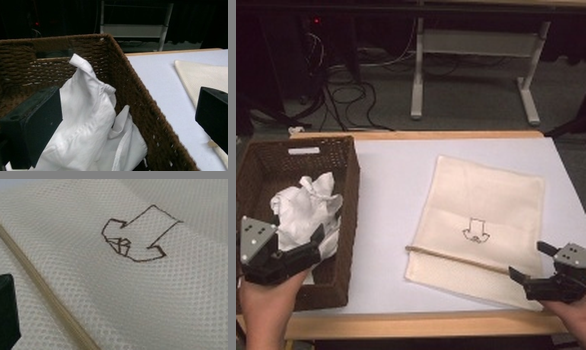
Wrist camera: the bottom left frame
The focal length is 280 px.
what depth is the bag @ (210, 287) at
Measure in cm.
17.5
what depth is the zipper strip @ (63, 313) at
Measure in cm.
16.9
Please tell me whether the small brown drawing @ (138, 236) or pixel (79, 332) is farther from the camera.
small brown drawing @ (138, 236)
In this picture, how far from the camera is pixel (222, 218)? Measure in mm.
228
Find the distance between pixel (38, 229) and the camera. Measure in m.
0.242
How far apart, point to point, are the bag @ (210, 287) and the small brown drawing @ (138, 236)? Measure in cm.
7.4
